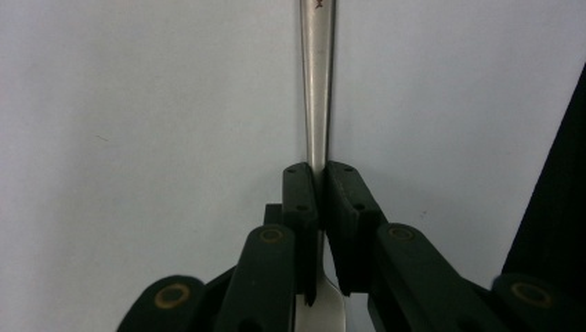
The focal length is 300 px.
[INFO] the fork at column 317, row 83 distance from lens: 3.9 inches
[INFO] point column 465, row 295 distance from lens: 1.9 inches
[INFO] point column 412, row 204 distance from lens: 4.3 inches
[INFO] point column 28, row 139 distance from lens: 4.4 inches
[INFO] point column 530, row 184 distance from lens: 4.2 inches
